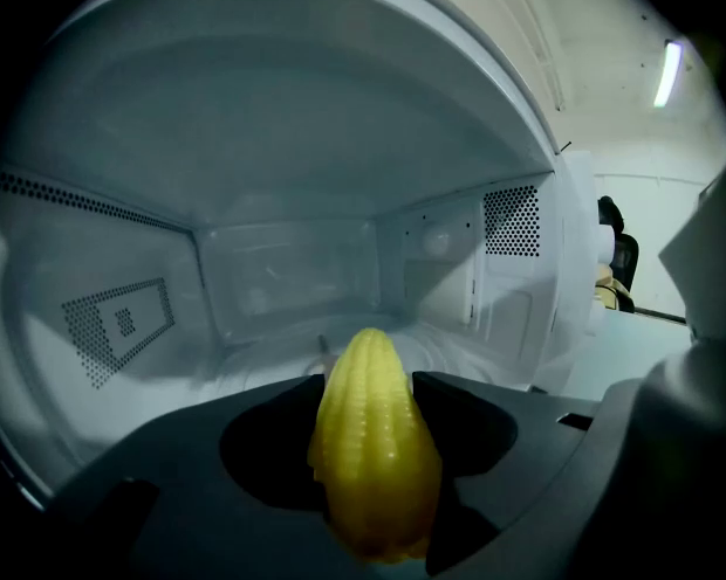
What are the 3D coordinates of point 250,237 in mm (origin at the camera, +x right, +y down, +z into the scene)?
(-170, -78, 236)

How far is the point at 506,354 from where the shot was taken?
0.137 metres

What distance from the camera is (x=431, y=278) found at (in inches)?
8.52

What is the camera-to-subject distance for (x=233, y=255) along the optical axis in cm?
22.8

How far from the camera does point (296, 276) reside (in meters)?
0.278

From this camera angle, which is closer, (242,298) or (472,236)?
(472,236)

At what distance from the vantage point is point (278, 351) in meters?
0.216

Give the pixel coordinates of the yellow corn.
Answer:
(372, 448)

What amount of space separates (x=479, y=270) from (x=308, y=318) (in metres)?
0.260

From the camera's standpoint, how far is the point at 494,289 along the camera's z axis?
0.143 meters

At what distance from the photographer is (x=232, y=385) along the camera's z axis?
14.7 centimetres

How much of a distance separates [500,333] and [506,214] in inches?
4.34

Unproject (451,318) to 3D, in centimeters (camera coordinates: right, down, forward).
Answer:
(10.5, 3.4, 19.7)

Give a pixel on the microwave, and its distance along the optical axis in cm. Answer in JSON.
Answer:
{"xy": [283, 273], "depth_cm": 26.8}

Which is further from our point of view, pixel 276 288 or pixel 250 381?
pixel 276 288

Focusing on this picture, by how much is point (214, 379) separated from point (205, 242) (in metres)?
0.186

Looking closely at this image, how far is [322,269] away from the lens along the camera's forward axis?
295 mm

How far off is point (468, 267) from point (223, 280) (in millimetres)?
321

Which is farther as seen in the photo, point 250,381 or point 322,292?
point 322,292
